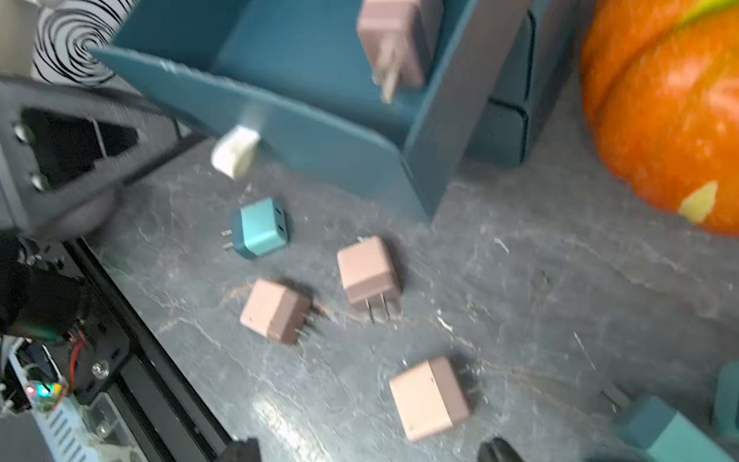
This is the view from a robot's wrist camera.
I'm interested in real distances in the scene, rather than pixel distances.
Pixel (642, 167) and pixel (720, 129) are 43mm apart.
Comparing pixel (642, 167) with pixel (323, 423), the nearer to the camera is pixel (642, 167).
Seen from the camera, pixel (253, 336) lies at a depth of 354mm.
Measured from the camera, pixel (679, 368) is 255mm away.
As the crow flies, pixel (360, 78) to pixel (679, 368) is 260mm.
